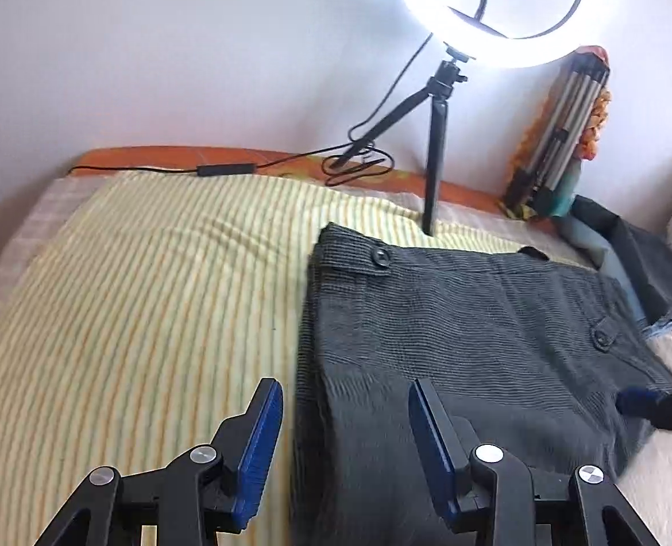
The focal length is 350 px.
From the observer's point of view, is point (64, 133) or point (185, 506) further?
point (64, 133)

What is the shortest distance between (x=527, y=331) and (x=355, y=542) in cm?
23.7

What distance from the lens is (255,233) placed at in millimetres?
312

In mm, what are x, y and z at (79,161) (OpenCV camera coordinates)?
(-345, -156, 368)

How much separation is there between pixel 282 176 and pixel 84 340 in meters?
0.286

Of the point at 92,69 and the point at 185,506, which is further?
the point at 92,69

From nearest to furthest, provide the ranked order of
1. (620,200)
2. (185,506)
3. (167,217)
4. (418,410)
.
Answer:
(185,506)
(418,410)
(167,217)
(620,200)

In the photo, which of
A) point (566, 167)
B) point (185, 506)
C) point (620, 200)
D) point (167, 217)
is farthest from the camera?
point (620, 200)

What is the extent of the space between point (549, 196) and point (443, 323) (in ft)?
1.170

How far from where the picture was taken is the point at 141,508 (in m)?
0.061

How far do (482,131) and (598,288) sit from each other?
0.917 ft

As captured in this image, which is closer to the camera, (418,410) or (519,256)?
(418,410)

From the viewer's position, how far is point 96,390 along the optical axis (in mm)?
174

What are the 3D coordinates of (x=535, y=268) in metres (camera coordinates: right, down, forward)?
(0.208, -0.007, 0.329)

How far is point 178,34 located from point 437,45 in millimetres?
318

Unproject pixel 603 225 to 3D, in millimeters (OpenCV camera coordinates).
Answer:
(416, -82, 432)

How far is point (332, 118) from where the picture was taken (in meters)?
0.439

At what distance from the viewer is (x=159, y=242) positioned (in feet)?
0.911

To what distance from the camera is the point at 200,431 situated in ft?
0.579

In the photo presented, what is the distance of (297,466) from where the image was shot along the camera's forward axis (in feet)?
0.548

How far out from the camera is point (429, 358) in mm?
227

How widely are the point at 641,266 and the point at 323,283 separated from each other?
1.498ft

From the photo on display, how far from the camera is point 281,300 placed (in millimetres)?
263
